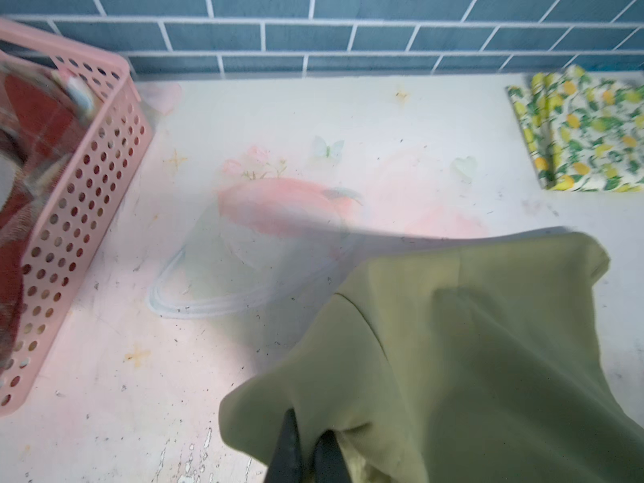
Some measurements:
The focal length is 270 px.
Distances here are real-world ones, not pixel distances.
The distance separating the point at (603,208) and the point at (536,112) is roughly 15.8 centimetres.
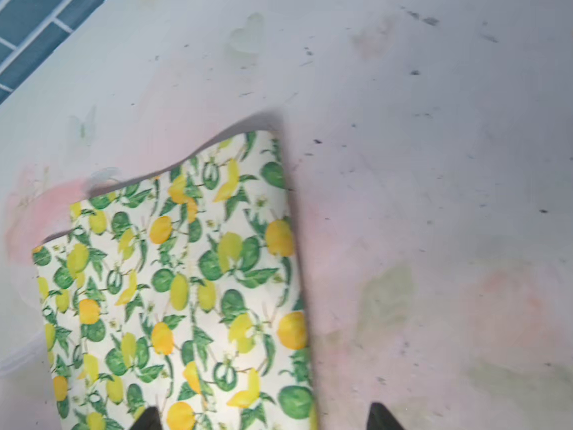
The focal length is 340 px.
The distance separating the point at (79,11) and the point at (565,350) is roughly 52.1 centimetres.
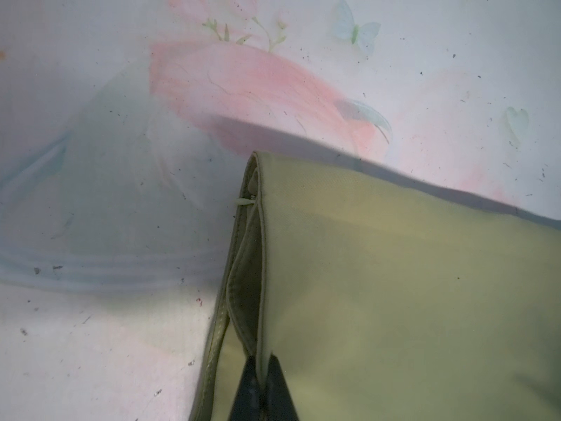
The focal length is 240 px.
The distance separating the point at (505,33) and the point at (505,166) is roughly 13.0 centimetres.
